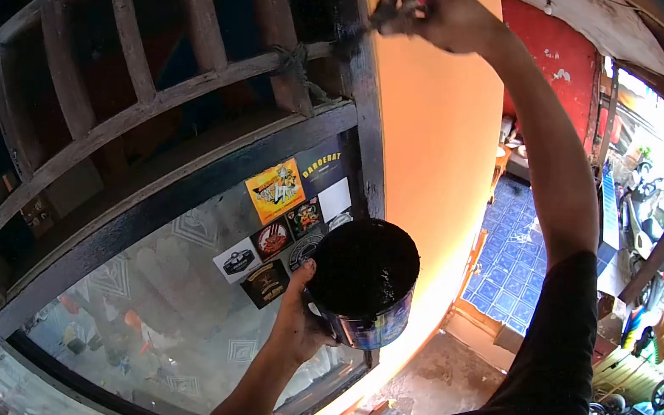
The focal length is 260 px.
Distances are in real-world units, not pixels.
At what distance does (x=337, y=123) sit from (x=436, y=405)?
73.52 inches

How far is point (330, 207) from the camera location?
16.52 inches

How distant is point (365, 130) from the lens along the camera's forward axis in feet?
1.19

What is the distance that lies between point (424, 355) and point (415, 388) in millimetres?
247

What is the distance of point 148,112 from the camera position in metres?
0.18

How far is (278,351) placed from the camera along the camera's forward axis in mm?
280

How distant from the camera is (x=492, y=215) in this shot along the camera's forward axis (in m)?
2.47

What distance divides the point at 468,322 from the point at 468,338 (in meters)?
0.18

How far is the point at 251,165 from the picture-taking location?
0.942 feet

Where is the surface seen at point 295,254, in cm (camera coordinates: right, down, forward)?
(-5.7, 7.4, 40.6)

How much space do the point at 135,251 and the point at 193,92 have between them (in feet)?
0.82

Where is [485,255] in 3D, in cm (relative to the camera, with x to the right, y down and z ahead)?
(144.3, 44.8, 211.8)

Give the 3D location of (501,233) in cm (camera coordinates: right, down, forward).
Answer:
(176.3, 27.1, 228.9)

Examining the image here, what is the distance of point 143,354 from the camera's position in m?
1.43

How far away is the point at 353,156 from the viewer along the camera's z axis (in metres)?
0.39

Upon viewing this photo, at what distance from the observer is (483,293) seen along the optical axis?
184.7 centimetres
